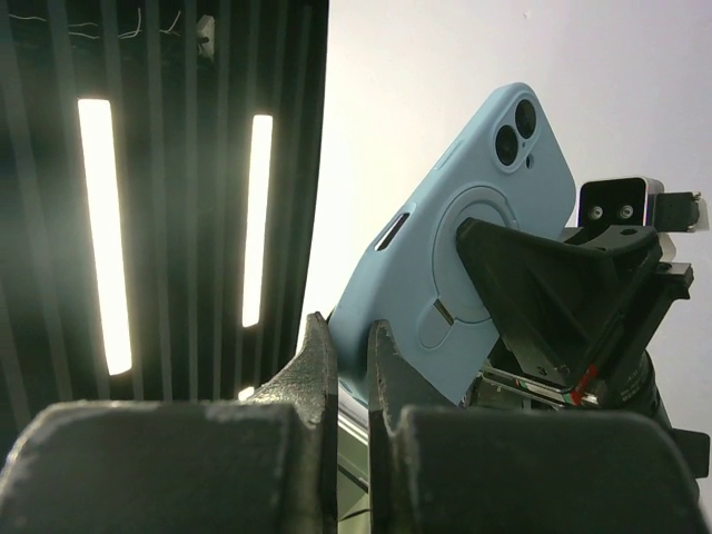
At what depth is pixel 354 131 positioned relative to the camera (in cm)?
75.7

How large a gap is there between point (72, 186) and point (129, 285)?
1.602ft

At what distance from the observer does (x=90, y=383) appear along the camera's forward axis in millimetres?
1852

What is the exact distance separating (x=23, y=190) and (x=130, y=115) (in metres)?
0.416

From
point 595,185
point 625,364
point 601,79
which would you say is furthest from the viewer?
point 601,79

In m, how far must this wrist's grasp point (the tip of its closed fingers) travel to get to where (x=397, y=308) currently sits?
0.016

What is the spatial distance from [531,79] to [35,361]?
1.898 meters

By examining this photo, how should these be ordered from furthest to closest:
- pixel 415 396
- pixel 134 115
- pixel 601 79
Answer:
pixel 134 115
pixel 601 79
pixel 415 396

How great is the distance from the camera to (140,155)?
1.574 m

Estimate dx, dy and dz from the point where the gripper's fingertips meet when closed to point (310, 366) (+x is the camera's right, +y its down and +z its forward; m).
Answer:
(-0.010, 0.003, -0.048)

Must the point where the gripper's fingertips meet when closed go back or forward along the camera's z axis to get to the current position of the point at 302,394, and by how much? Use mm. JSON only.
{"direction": "back", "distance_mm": 65}

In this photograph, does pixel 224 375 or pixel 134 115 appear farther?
pixel 224 375

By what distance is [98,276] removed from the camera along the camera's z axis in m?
1.638

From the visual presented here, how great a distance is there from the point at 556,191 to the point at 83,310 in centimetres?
189.9

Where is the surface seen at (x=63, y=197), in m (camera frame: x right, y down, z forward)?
(-1.007, -0.252, 1.465)

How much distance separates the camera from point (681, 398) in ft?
1.864

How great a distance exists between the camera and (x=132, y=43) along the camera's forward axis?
142.3 cm

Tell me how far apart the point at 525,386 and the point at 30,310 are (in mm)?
1834

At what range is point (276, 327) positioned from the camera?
108.91 inches

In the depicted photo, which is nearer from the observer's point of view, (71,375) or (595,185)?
(595,185)

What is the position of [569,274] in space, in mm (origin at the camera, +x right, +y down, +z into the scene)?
(96, 1, 200)

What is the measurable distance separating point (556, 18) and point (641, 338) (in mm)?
491

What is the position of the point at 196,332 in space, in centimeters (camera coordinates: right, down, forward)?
(-82.2, 30.2, 217.6)

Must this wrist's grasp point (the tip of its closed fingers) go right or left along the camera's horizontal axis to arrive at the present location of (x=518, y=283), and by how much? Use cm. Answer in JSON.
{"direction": "right", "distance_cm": 6.8}

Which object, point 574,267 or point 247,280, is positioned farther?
point 247,280

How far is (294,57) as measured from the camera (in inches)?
76.79

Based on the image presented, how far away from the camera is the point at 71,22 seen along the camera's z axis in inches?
51.04
